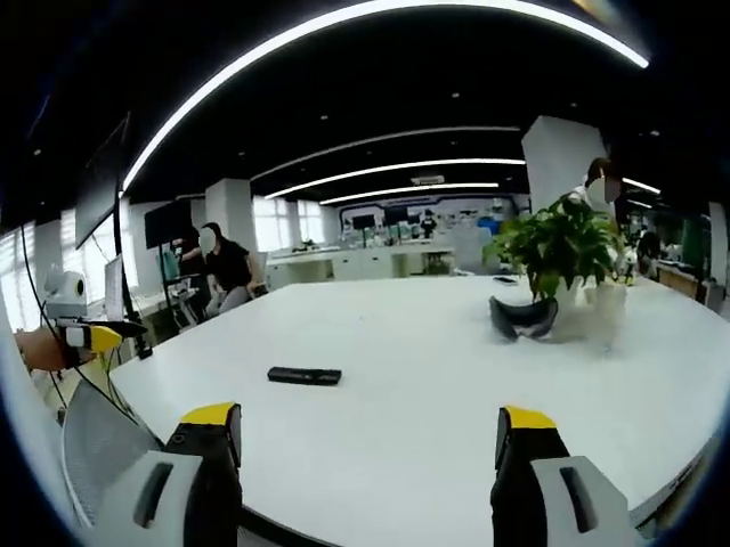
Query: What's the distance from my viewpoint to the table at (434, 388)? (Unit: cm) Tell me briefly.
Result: Looks like 36.2 centimeters.
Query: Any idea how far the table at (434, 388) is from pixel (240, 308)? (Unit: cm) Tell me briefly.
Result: Looks like 92.3 centimeters.
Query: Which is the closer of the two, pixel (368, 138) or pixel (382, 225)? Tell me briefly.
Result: Closer: pixel (368, 138)
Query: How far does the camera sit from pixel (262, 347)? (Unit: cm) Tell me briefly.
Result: Maybe 57.9 centimeters.
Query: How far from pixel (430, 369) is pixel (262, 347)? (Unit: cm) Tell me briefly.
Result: Close to 42.2 centimeters.
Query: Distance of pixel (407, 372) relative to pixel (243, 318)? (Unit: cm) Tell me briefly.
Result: Roughly 68.3 centimeters.
